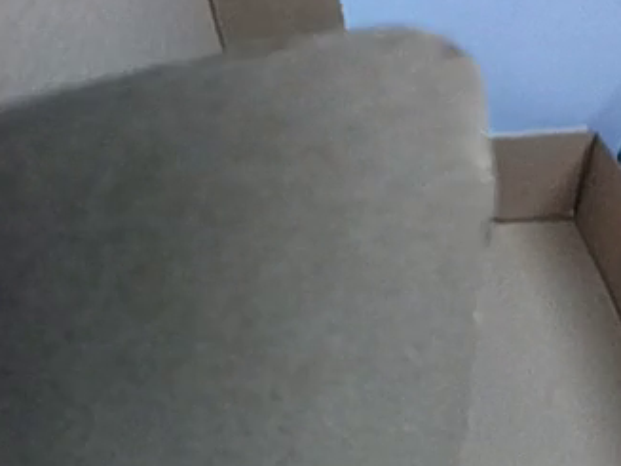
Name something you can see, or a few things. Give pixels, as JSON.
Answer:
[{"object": "paper box", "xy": [602, 434]}]

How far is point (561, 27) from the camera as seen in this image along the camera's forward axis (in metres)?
0.587

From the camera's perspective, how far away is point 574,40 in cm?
59.1

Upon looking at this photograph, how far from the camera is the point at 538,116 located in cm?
64.8

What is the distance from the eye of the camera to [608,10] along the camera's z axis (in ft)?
1.848

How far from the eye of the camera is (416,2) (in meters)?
0.620
